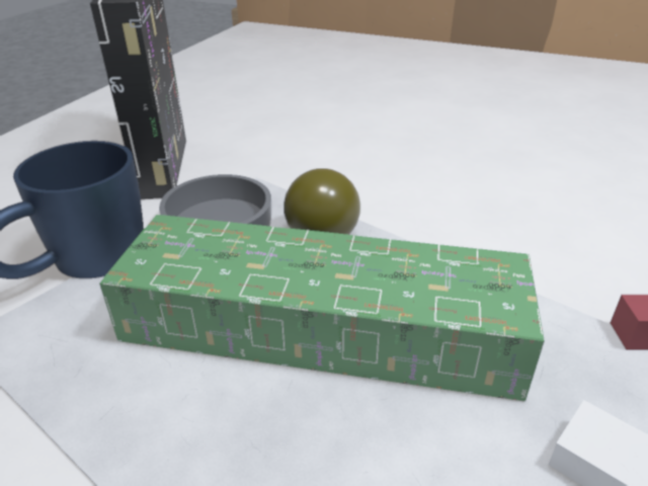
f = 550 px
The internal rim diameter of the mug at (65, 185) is 6.8 centimeters.
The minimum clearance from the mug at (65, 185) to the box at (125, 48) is 4.0 centimeters.
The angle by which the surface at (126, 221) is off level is 86 degrees.
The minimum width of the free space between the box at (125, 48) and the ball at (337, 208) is 11.6 centimeters.
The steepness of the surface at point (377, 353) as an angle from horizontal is 90 degrees.
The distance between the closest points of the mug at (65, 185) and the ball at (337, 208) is 10.1 centimeters.
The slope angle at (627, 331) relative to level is 90 degrees.
